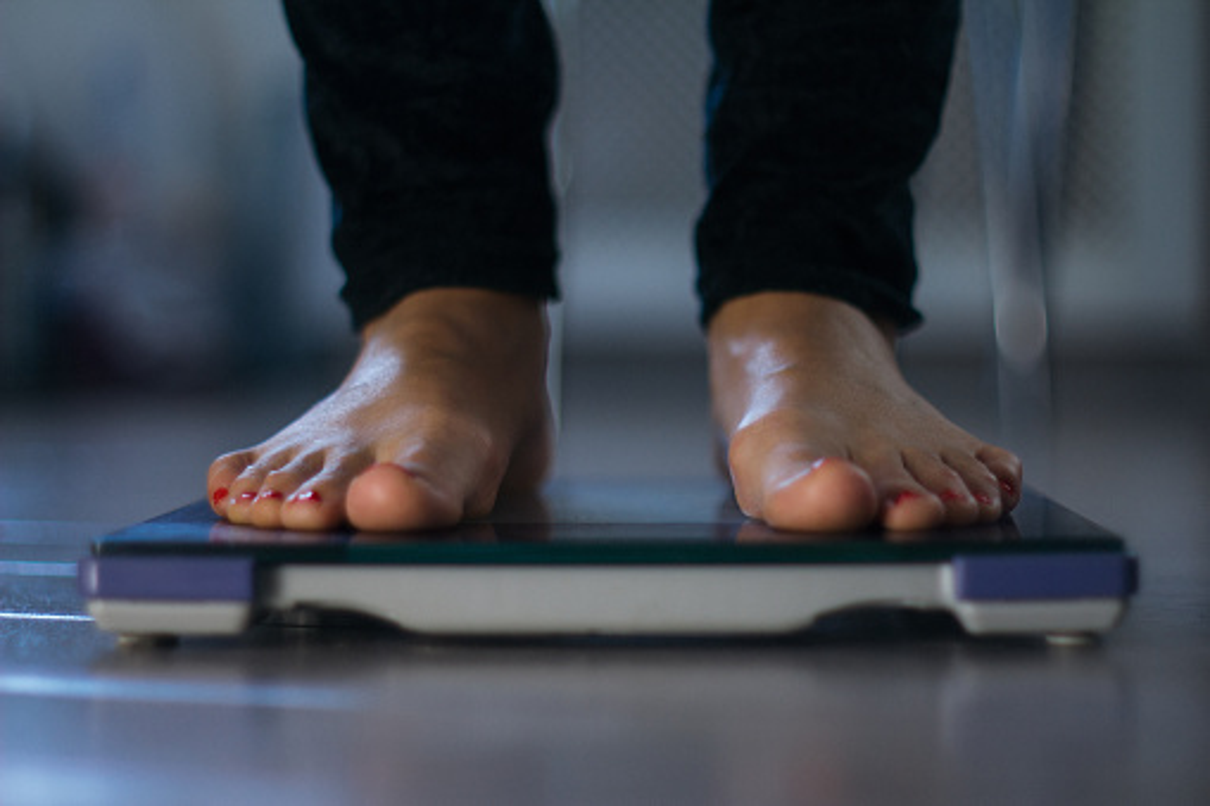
1. Where along the depth axis is the scale platform, counting from the camera?
52.6 cm
2. need distance point (978, 631) to the scale platform at pixel (614, 569)
10.5 cm
3. From where this photo was taken, how far away is point (776, 231)?
70.4 cm
4. Compute the depth of point (978, 631) in camera coordinates.
52.6 cm
5. Point (757, 162) — depth?
71.6 cm
